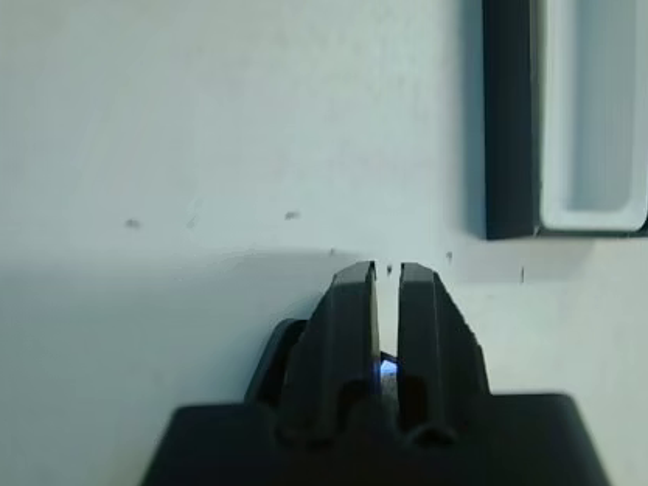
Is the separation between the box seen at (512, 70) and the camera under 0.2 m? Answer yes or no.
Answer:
Yes
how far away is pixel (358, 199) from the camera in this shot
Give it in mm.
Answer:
About 122 mm
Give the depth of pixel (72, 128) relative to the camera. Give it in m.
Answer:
About 0.105 m
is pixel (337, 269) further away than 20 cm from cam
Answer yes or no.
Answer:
No
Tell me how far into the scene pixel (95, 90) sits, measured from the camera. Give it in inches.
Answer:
About 4.2 in
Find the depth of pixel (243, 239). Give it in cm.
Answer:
About 11.4 cm
